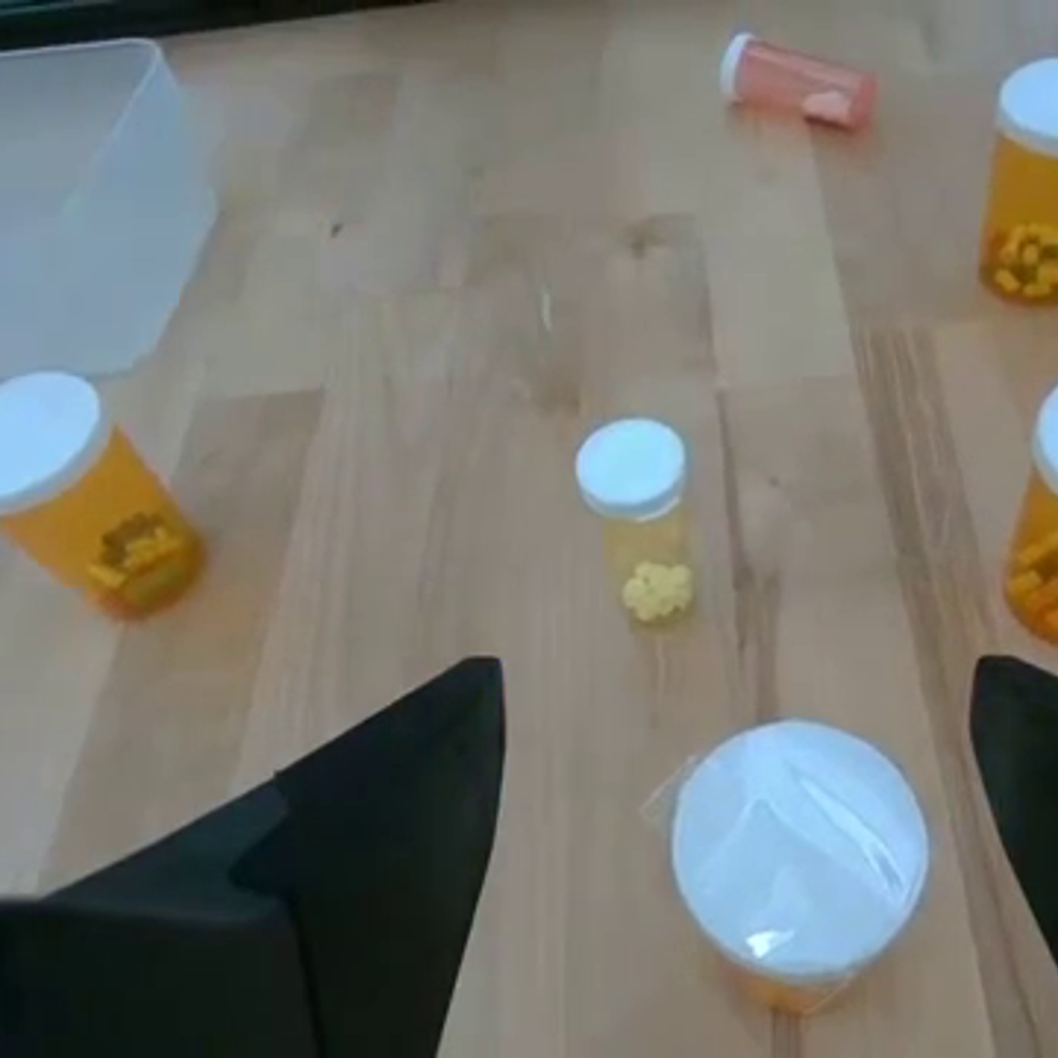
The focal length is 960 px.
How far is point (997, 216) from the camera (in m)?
0.313
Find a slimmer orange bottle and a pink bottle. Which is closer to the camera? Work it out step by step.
Slimmer orange bottle: pixel (39, 471), depth ~ 23.8 cm
Pink bottle: pixel (777, 77), depth ~ 39.5 cm
Comparison: 23.8 < 39.5
Closer to the camera: slimmer orange bottle
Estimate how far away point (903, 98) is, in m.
0.403
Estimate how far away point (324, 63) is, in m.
0.473
